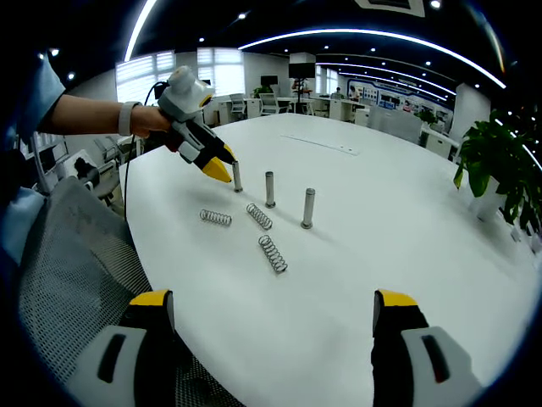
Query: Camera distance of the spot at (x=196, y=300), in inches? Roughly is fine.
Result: 6 inches.
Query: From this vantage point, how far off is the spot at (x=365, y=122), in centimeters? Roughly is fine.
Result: 218 centimeters.
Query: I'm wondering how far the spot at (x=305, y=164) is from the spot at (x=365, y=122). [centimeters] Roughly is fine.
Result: 246 centimeters.
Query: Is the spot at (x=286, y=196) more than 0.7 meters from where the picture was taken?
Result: No.
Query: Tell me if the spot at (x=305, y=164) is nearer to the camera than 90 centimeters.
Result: Yes.
